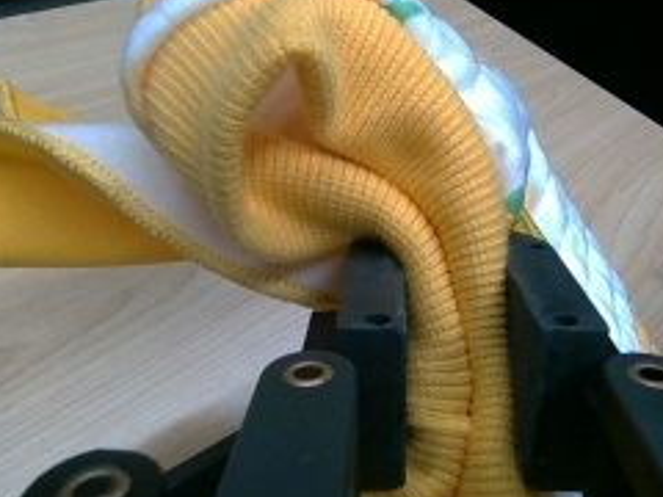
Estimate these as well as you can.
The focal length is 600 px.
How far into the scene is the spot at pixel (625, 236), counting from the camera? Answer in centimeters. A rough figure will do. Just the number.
33
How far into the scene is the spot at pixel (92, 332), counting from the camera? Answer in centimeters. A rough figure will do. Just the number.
25
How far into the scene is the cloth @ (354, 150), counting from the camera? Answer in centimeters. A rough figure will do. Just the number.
9
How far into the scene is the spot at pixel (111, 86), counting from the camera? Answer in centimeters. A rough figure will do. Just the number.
36
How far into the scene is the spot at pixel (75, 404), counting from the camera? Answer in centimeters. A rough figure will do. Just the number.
23
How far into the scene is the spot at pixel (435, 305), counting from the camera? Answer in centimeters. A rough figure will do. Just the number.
9
